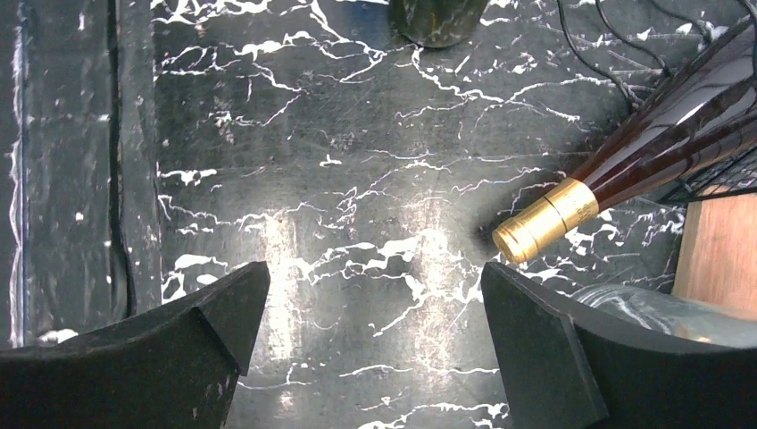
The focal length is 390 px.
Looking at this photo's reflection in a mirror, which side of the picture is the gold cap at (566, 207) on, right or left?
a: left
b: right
a
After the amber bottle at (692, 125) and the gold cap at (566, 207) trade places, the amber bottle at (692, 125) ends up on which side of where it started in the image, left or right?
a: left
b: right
a
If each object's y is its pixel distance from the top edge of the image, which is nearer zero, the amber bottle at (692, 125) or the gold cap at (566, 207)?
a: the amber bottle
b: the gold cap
a
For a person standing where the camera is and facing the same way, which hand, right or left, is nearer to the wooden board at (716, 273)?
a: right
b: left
a
